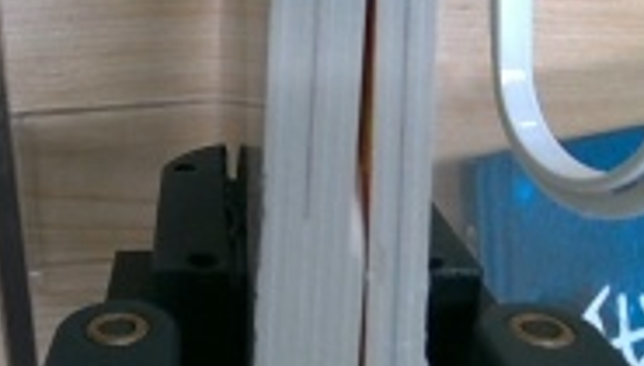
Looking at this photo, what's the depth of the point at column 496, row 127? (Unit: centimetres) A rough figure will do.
24
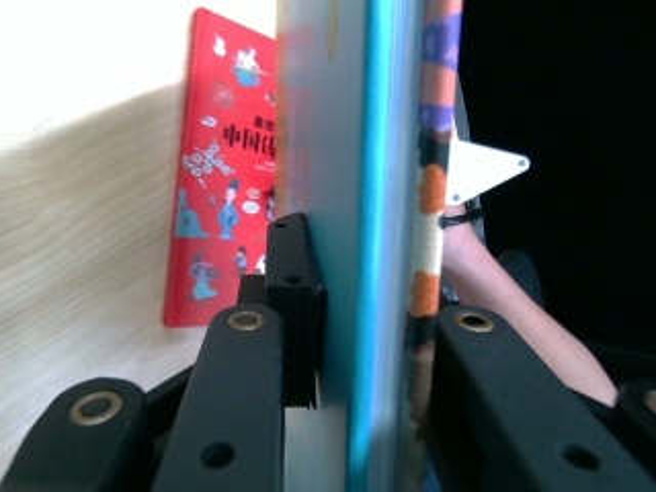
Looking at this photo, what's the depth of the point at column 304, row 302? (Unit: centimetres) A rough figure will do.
8
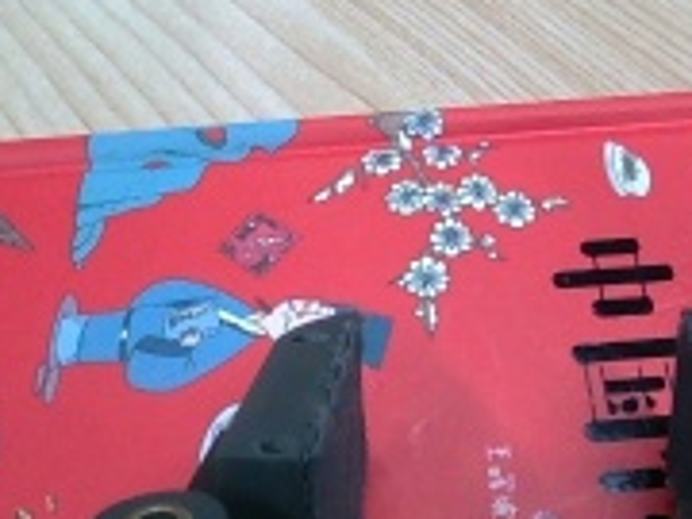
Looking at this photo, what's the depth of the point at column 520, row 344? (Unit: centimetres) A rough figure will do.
12
